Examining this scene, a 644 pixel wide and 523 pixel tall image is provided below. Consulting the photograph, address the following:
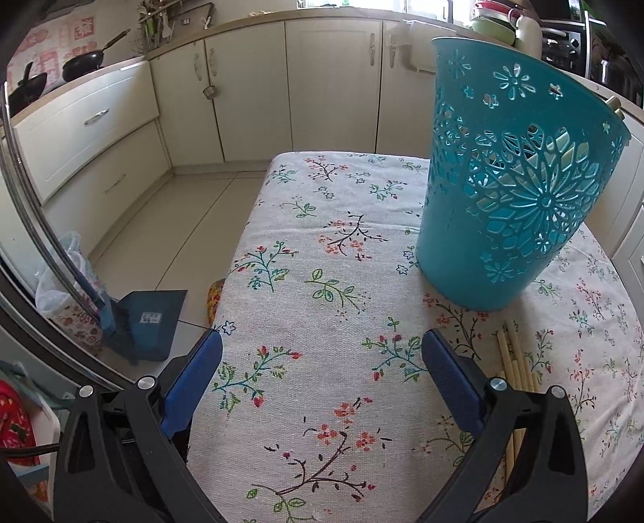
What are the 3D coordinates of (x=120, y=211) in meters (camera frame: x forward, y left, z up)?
(0.869, 0.944, 0.237)

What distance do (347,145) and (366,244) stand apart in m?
0.94

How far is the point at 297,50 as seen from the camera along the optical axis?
70.0 cm

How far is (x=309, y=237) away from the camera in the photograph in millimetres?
201

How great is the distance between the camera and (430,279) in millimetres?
169

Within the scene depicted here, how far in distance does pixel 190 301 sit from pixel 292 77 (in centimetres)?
91.7

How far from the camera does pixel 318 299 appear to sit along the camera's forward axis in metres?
0.16

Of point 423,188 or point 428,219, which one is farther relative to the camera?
point 423,188

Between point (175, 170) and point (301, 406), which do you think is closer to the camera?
point (301, 406)

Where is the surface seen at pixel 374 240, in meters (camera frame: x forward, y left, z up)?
(0.200, -0.045, 0.017)

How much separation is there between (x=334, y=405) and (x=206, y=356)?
70 millimetres

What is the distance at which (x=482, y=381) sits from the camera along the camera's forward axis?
2.62 inches

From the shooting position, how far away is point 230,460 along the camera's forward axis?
3.52 inches

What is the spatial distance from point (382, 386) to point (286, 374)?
54 millimetres

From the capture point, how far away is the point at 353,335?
0.14 metres

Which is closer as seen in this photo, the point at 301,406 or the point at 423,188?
the point at 301,406

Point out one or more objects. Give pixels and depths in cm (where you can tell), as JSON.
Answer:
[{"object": "teal cut-out basket", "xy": [519, 177], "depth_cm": 7.9}, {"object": "blue dustpan", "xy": [148, 317], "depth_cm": 59.5}, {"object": "floral tablecloth", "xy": [322, 281], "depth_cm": 17.1}, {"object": "bagged bin", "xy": [75, 318]}]

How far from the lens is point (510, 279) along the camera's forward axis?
0.392 feet
